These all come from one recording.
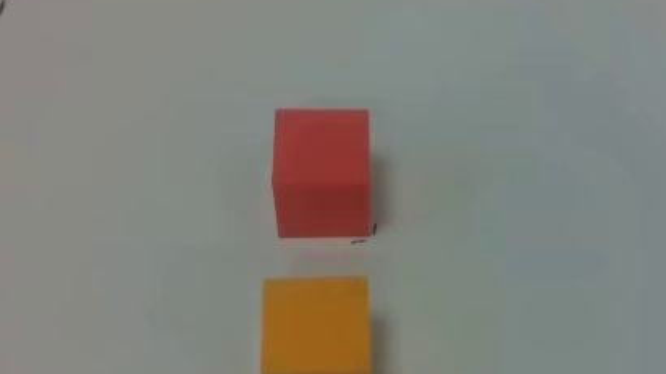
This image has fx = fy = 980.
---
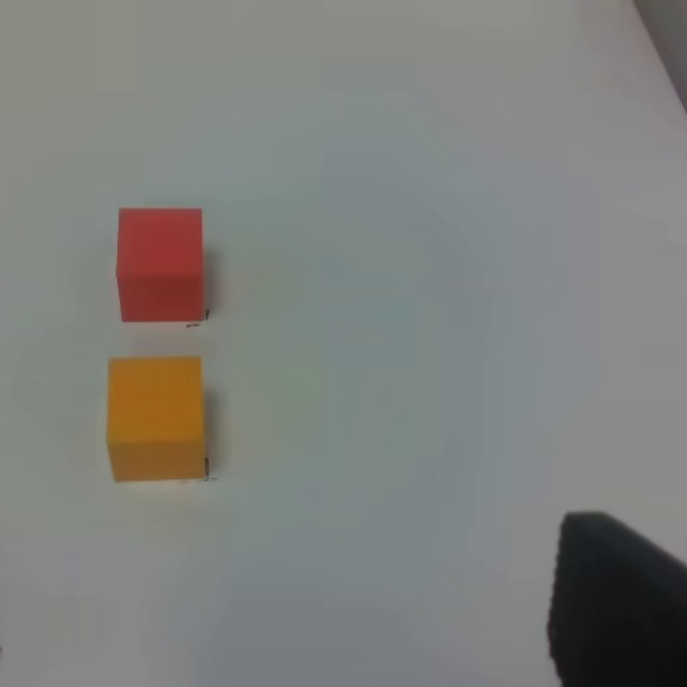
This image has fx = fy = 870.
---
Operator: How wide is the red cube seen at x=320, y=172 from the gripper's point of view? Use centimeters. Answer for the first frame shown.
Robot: Around 4.1cm, I'd say.
